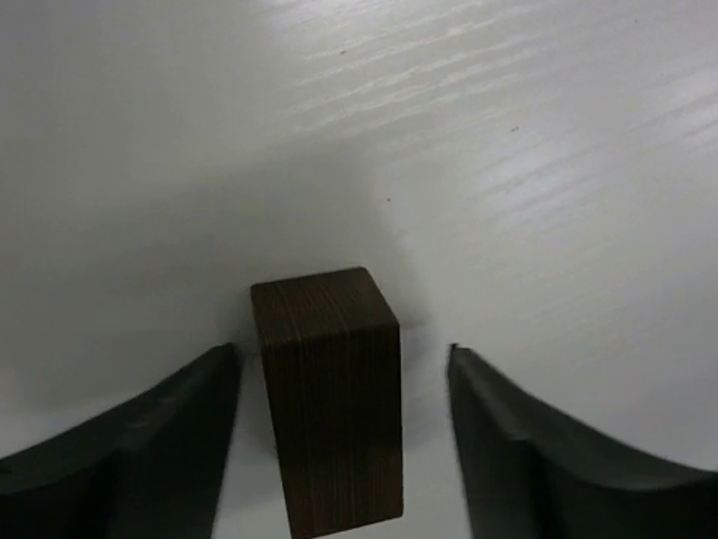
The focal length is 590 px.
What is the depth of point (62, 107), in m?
0.12
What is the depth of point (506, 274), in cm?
16.1
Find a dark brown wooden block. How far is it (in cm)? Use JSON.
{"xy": [328, 331], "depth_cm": 12.0}
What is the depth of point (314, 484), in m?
0.14
